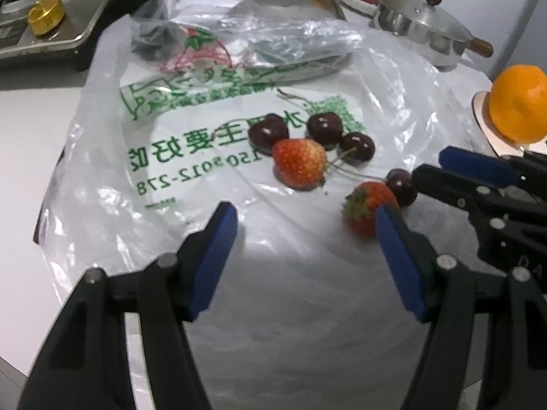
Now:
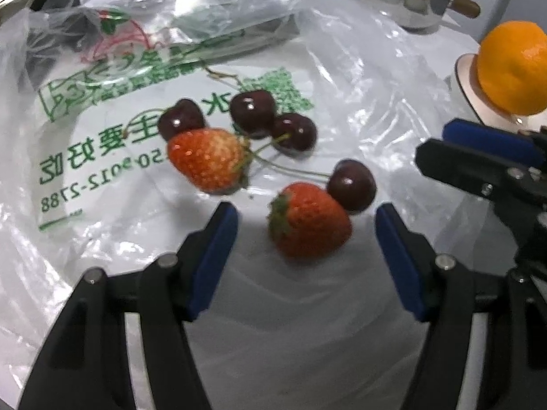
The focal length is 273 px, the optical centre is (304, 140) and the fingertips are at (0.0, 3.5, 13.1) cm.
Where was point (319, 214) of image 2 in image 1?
[387, 203]
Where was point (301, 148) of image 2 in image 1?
[363, 159]
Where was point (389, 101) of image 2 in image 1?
[426, 125]
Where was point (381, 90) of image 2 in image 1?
[419, 117]
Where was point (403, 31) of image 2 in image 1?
[435, 69]
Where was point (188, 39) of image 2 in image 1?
[265, 63]
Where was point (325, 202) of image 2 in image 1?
[390, 195]
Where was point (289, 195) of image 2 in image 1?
[366, 188]
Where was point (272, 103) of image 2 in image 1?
[339, 123]
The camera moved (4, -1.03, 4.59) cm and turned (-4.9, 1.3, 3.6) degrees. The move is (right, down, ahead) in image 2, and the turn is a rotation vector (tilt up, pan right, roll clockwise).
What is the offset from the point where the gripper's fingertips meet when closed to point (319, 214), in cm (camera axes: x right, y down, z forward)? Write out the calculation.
In image 1: (387, 203)
Lens distortion: too large to triangulate
Depth by eye ~ 10.7 cm
Right of the camera = (x - centre x) * depth / focal length = (319 - 304) * 10.7 / 273 = 0.6 cm
Down from the camera = (y - centre y) * depth / focal length = (214 - 140) * 10.7 / 273 = 2.9 cm
Offset = (right, down, depth) - fingertips = (0.6, 2.9, 10.7) - (0.0, 3.5, 13.1) = (0.6, -0.6, -2.4) cm
Is that point where the fingertips would close? maybe
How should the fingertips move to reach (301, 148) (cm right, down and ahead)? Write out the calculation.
In image 1: (363, 159)
Lens distortion: small
With the camera's turn undone = (363, 159) rotated by (4.9, -1.3, -3.6) degrees = (357, 132)
Shift in x = 357 - 301 = 56 px
Pixels from centre = 357 - 304 = 53 px
Depth = (focal length * move right - pixels from centre * move ahead) / shift = (273 * 4 - 53 * 4.59) / 56 = (1092 - 243.27) / 56 = 848.73 / 56 = 15.2 cm
Right of the camera = (x - centre x) * depth / focal length = (301 - 304) * 15.2 / 273 = -0.2 cm
Down from the camera = (y - centre y) * depth / focal length = (148 - 140) * 15.2 / 273 = 0.4 cm
Offset = (right, down, depth) - fingertips = (-0.2, 0.4, 15.2) - (0.0, 3.5, 13.1) = (-0.2, -3.1, 2.1) cm
Is that point where the fingertips would close? no
